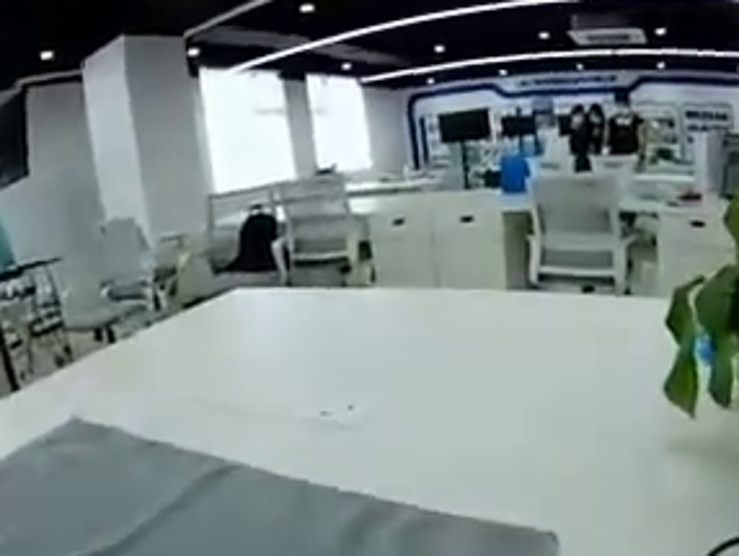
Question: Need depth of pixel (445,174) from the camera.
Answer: 634.5cm or so.

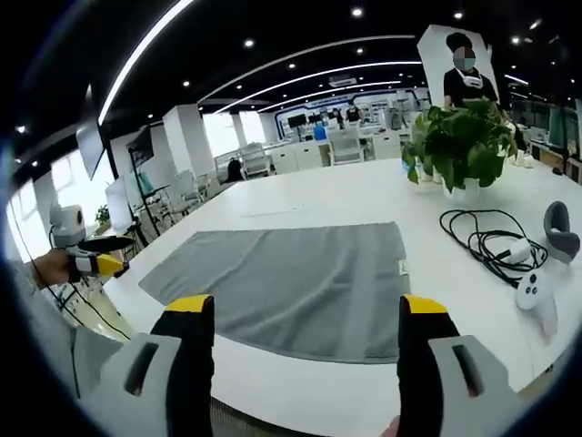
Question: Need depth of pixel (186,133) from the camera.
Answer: 369.4cm or so.

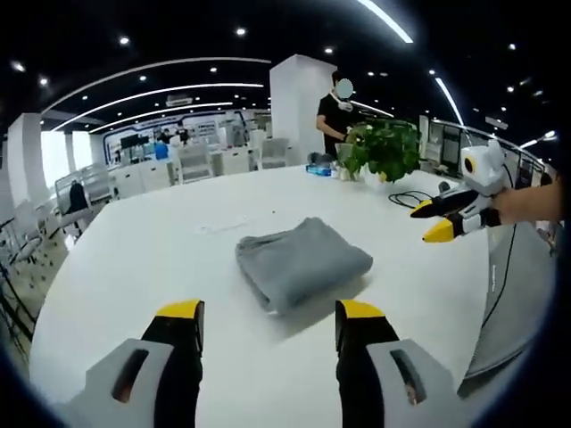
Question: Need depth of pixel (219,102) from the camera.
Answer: 533.5cm or so.

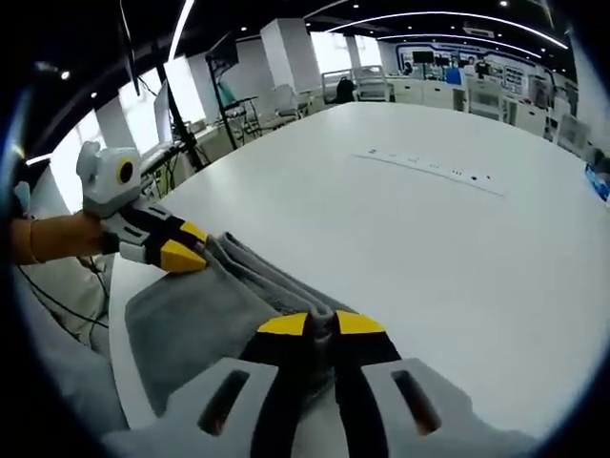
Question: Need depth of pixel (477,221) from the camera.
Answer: 18.3cm or so.

